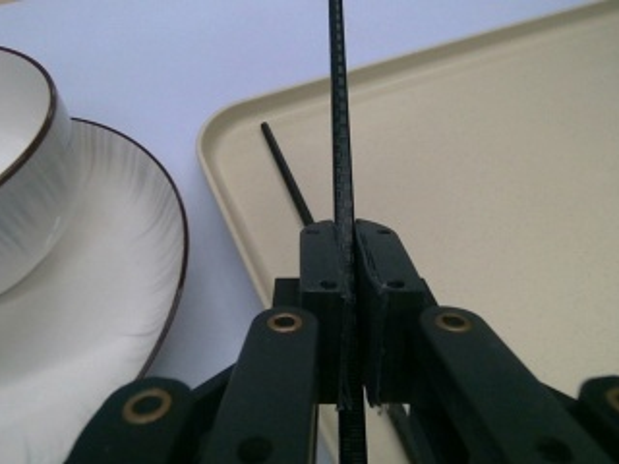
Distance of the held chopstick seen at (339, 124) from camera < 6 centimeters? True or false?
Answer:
false
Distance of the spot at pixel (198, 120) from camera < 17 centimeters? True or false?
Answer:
false
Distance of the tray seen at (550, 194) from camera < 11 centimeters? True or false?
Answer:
false
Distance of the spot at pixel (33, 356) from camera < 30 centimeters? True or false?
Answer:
true
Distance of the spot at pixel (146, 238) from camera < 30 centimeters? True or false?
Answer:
true
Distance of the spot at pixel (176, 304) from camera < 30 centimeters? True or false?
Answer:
true
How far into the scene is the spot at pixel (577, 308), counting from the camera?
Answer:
about 17.4 centimeters
